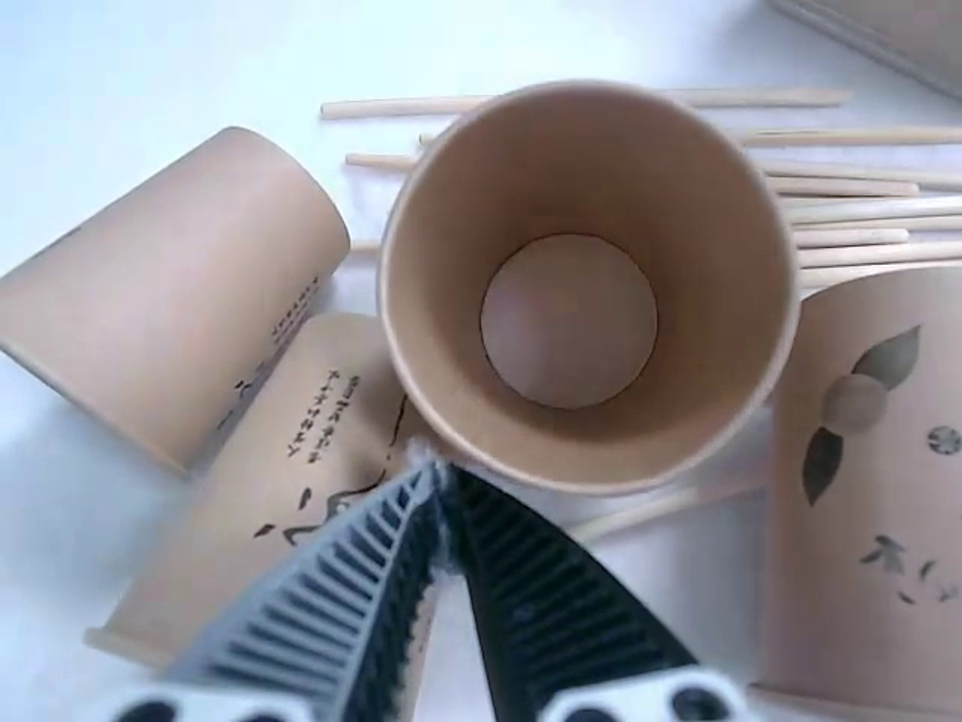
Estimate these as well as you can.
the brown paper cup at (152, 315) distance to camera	16cm
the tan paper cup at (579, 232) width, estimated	7cm
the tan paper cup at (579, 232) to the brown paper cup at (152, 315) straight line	12cm
